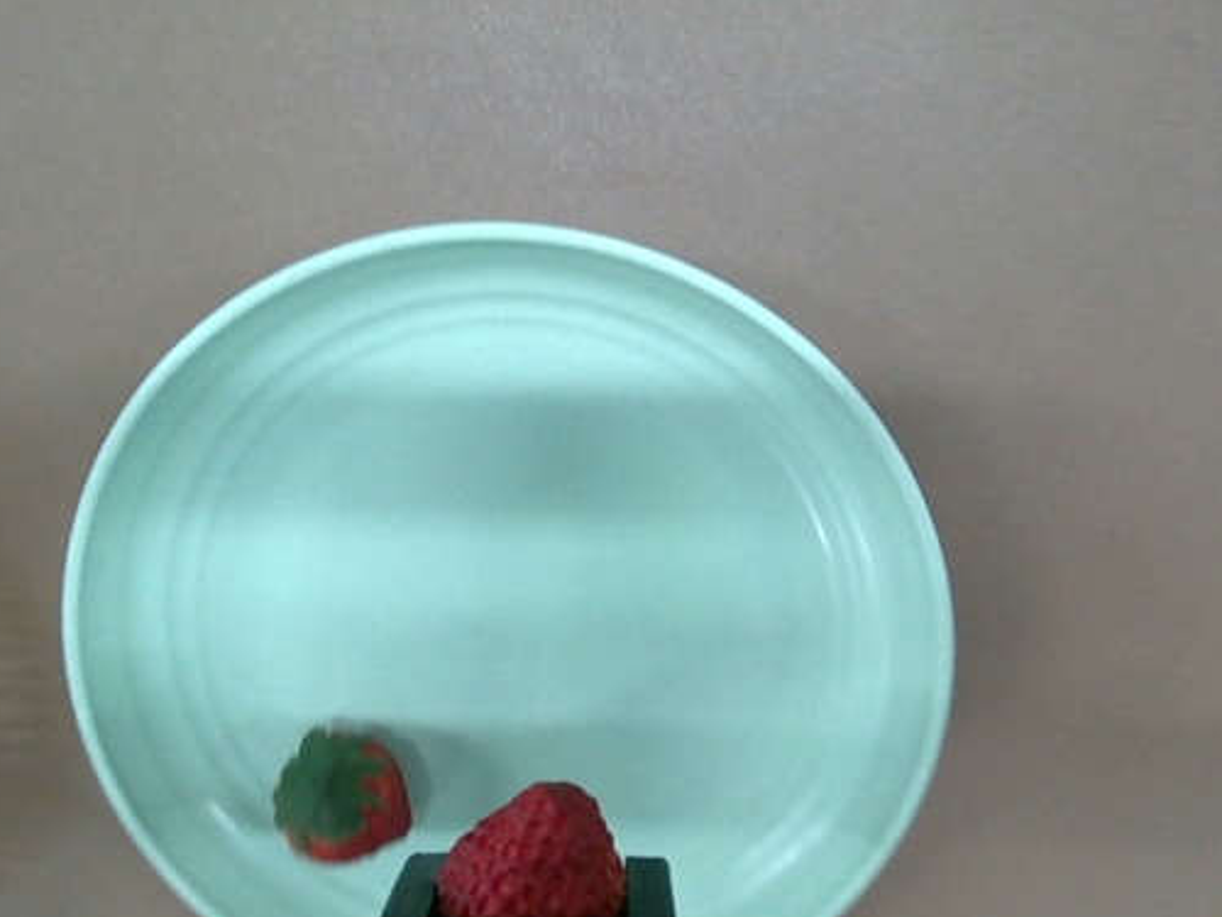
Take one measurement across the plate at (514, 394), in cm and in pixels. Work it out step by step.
Real size ≈ 19.1 cm
Edge pixels: (64, 592), (949, 596)
Apparent size = sqrt((949 - 64)^2 + (596 - 592)^2) = 885 px
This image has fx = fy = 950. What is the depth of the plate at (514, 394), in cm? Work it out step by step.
Depth = focal length * real size / apparent size = 950 * 19.1 / 885 = 20.5 cm
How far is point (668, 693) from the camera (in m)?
0.233
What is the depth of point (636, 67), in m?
0.195
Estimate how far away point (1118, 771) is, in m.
0.243
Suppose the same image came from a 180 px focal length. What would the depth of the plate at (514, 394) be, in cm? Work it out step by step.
Depth = focal length * real size / apparent size = 180 * 19.1 / 885 = 3.9 cm
